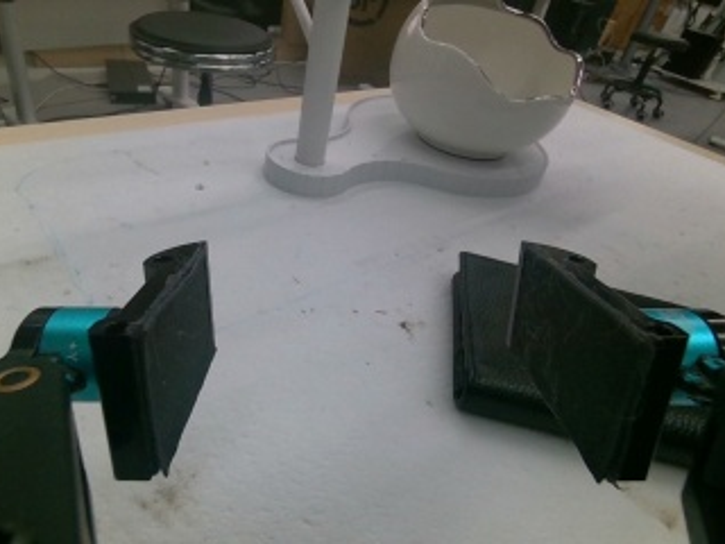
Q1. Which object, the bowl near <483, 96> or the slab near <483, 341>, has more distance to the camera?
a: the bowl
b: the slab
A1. a

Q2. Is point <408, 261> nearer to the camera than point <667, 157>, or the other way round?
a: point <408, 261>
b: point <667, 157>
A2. a

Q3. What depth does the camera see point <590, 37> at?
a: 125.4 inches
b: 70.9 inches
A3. a

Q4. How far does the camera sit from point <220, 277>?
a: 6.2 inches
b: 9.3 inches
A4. b

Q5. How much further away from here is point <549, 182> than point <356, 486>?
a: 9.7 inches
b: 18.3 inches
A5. a

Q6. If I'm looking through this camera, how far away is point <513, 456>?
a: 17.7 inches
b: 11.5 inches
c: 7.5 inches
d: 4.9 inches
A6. c

